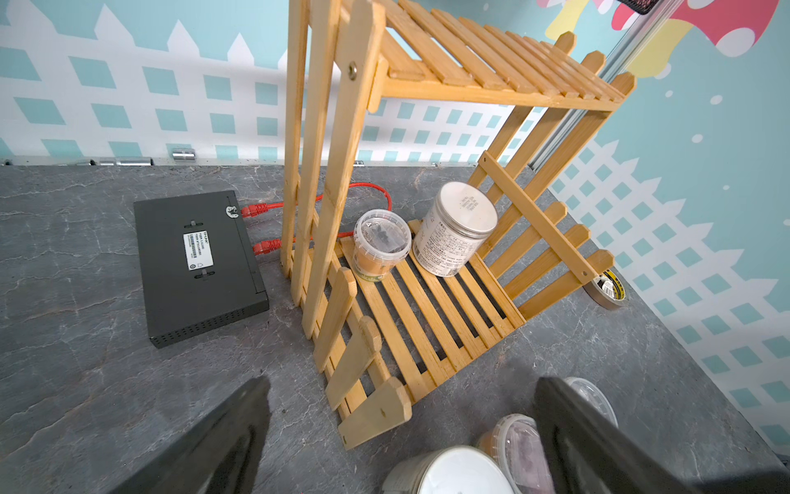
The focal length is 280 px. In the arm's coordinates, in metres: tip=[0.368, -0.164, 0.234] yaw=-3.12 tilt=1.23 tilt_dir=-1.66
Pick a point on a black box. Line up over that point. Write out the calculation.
Black box: pixel (196, 260)
Where the gripper would land: (323, 465)
Error right in the picture ~ -0.165 m
Error up in the picture ~ 0.154 m
Picture right, in the arm's axes = (cos(yaw), sin(yaw)) = (cos(-3.12), sin(-3.12)) = (-1.000, -0.022)
Picture up, in the arm's axes = (-sin(yaw), cos(yaw)) = (0.022, -1.000)
Move = error right * picture right + error up * picture up = -0.165 * (-1.000, -0.022) + 0.154 * (0.022, -1.000) = (0.168, -0.150) m
Target = tip + move = (0.368, -0.164) + (0.168, -0.150) = (0.536, -0.314) m
Length of the move = sqrt(0.168**2 + (-0.150)**2) = 0.225 m
Lined up already (within 0.02 m)? 0.225 >= 0.02, so no
